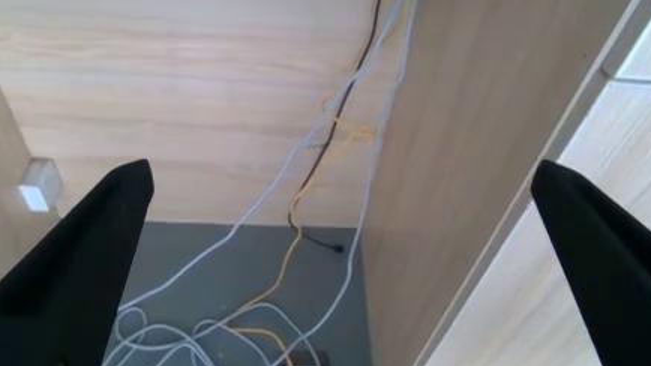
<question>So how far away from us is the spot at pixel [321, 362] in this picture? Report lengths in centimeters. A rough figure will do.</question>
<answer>approximately 104 centimeters</answer>
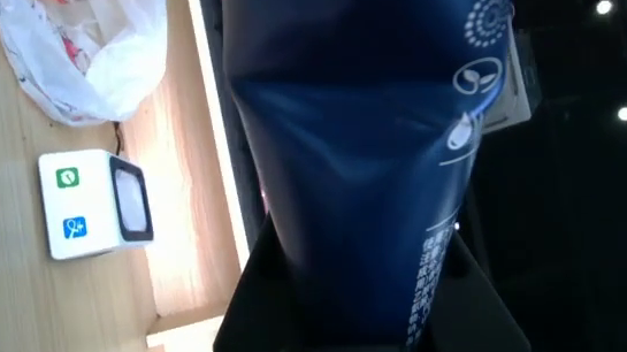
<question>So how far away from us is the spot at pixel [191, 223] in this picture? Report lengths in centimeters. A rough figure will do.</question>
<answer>approximately 71 centimeters</answer>
